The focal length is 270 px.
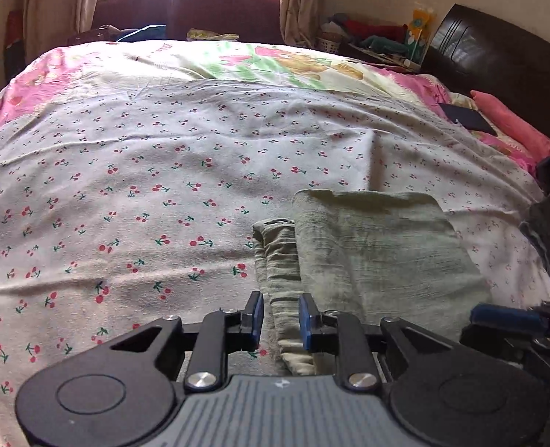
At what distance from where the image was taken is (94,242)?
0.192m

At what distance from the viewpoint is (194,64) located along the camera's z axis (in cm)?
53.8

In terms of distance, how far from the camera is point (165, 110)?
38.7 cm

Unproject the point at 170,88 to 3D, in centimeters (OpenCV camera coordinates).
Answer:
(-19.1, -24.6, 42.9)

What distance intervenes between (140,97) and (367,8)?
214.2cm

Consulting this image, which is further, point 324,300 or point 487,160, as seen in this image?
point 487,160

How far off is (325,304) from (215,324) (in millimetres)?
85

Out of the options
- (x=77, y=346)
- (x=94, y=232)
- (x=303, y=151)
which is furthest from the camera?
(x=303, y=151)

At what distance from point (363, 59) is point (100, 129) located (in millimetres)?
1598

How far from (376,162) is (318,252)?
237 millimetres

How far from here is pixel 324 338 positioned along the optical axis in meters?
0.095

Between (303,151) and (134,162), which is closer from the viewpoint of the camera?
(134,162)

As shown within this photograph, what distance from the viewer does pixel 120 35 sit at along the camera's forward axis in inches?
46.75

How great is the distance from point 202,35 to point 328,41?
914 millimetres

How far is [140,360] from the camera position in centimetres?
6.2

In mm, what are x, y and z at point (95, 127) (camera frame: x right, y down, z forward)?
(-259, -141, 315)

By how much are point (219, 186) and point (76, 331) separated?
0.656 feet

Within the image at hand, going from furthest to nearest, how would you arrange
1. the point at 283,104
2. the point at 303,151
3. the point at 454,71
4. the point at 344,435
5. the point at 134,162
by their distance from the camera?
the point at 454,71 → the point at 283,104 → the point at 303,151 → the point at 134,162 → the point at 344,435

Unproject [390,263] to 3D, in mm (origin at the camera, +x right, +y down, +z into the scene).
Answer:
(93, 32, 206)

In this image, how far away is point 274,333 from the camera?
0.177 metres

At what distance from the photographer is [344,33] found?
1592 mm

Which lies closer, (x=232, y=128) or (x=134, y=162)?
(x=134, y=162)

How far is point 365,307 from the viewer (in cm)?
17.4
